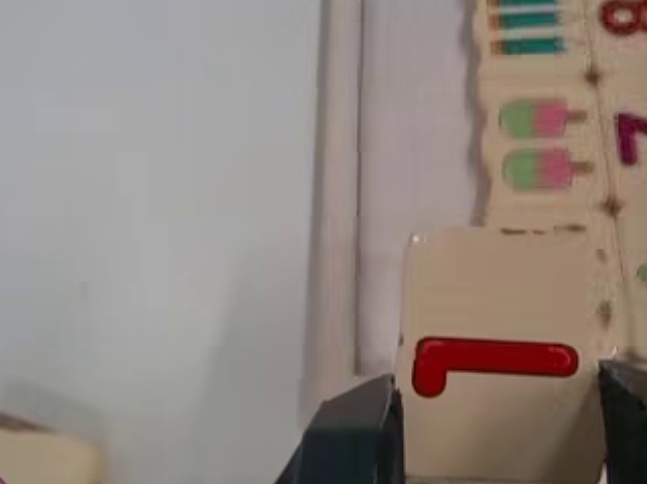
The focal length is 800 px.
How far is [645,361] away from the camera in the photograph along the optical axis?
158 millimetres

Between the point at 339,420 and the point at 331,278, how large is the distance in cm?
9.6

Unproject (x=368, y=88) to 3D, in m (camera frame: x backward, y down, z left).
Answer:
(-0.201, -0.038, -0.012)

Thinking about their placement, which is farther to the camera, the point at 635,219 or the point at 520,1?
the point at 520,1

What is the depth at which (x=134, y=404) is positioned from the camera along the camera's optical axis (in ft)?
0.56

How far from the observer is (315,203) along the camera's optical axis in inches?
7.42

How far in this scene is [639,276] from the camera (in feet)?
0.55

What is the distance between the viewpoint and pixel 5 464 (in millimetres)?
169

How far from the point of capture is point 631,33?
0.643ft

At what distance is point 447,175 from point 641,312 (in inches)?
2.13

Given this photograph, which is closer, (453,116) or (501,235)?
(501,235)

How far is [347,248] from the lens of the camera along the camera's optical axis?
0.18 metres

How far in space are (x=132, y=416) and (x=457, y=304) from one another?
92mm

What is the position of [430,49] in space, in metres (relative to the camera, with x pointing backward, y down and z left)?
(-0.203, -0.048, -0.027)

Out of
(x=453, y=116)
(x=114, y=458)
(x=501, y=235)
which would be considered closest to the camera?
(x=501, y=235)

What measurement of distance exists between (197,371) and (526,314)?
0.09 meters

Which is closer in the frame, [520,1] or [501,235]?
[501,235]

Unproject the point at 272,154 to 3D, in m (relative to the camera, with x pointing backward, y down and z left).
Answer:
(-0.197, -0.021, 0.011)

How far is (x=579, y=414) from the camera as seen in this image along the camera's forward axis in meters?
0.10

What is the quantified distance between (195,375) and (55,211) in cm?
5.6

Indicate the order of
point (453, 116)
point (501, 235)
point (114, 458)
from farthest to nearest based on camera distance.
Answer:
point (453, 116) → point (114, 458) → point (501, 235)

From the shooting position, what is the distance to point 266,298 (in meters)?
0.18

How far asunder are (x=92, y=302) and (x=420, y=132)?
0.278 ft
